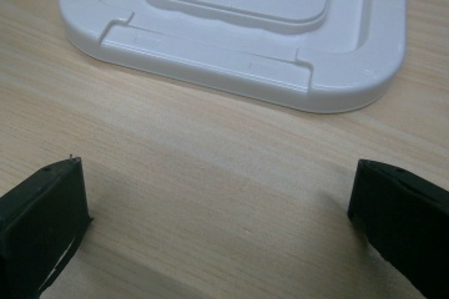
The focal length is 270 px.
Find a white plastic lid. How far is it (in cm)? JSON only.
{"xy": [306, 55], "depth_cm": 11.5}
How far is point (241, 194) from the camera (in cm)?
10.0
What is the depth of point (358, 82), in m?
0.108
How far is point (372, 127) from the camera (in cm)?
11.3
